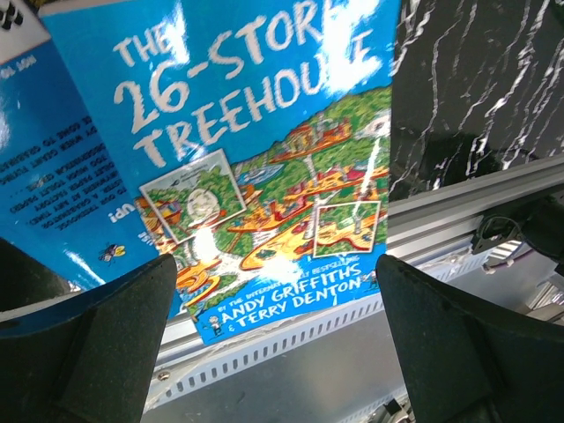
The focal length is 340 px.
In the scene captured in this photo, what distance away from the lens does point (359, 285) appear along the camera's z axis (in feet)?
0.77

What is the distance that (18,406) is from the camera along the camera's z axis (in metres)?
0.06

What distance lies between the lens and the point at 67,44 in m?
0.10

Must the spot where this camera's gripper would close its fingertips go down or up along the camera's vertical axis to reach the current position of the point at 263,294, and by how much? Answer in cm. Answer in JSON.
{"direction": "down", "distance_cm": 3.2}

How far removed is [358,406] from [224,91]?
65.3 centimetres

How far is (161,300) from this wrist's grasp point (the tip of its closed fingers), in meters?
0.05

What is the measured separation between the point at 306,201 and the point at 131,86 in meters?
0.10

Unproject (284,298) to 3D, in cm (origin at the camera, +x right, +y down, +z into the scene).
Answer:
(0.1, 5.5, 22.6)

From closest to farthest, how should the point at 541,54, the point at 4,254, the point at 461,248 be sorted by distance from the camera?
the point at 4,254 < the point at 541,54 < the point at 461,248

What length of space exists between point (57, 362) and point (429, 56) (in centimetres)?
25.6

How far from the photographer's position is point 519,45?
264mm

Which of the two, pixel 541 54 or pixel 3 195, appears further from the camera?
pixel 541 54

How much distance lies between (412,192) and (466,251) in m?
0.18

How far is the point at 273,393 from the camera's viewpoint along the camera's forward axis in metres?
0.42

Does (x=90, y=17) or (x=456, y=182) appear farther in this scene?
(x=456, y=182)

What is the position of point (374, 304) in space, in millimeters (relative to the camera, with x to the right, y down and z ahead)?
(108, 106, 404)

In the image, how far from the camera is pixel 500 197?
0.40 meters

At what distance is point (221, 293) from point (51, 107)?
12.5 cm

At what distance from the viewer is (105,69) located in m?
0.11

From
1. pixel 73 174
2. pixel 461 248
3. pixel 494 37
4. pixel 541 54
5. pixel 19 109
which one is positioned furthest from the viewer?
pixel 461 248

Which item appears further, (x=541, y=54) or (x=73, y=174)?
(x=541, y=54)

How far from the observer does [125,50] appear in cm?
11.0

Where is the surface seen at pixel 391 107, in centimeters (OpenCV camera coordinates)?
(7.6, -7.5, 24.1)

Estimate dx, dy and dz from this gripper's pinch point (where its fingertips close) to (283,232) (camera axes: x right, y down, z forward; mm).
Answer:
(2, -10, 43)

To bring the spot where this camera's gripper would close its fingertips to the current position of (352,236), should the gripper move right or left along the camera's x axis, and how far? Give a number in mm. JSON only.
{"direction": "right", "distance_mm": 44}

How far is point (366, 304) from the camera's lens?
39.4cm

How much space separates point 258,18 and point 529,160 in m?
0.39
